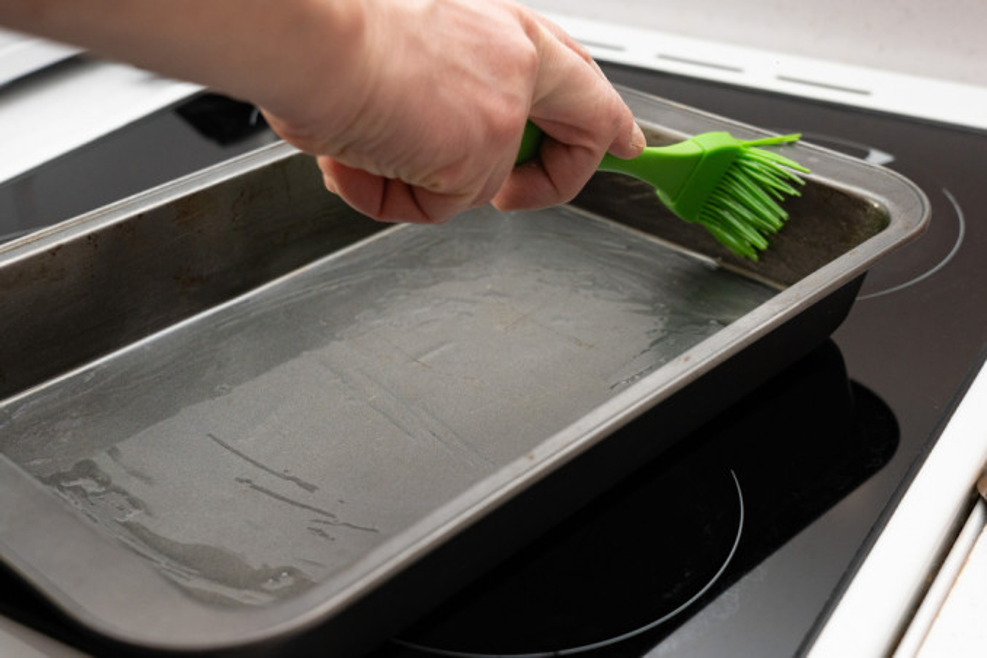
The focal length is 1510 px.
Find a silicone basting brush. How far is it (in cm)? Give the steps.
Location: (712, 184)
Opposite edges: (523, 140), (797, 195)
Apparent size = √((797 − 523)² + (195 − 140)²) = 279 px
Real size ≈ 10.1 cm
Depth = focal length × real size / apparent size = 1510 × 10.1 / 279 = 54.7 cm
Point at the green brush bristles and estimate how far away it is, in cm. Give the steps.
Location: (751, 197)
Opposite edges: (725, 245), (785, 136)
Apparent size = √((785 − 725)² + (245 − 136)²) = 124 px
Real size ≈ 4.5 cm
Depth = focal length × real size / apparent size = 1510 × 4.5 / 124 = 54.8 cm
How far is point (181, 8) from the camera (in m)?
0.35
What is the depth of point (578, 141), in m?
0.46
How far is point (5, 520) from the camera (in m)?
0.38
